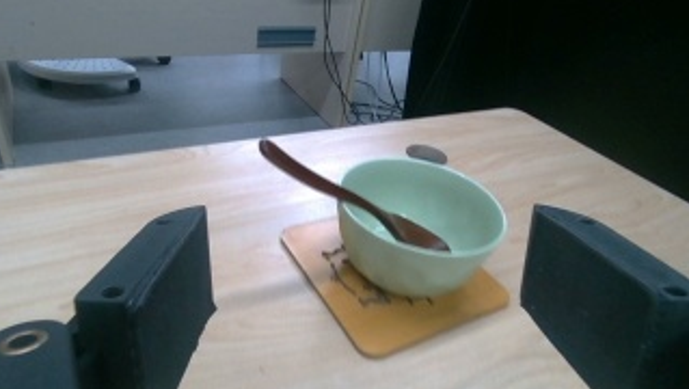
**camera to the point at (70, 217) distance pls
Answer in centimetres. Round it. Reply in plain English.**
About 36 centimeters from the camera.

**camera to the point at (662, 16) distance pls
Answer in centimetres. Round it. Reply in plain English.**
About 120 centimeters from the camera.

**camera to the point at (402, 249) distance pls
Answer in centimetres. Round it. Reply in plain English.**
About 29 centimeters from the camera.

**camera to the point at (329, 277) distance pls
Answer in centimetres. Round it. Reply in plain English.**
About 35 centimeters from the camera.

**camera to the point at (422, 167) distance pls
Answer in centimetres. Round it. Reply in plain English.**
About 39 centimeters from the camera.

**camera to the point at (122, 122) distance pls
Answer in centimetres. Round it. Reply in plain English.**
About 167 centimeters from the camera.

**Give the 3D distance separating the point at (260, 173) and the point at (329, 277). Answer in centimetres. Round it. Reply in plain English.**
The distance is about 15 centimeters.

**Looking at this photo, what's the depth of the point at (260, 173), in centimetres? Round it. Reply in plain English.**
46 centimeters, roughly.

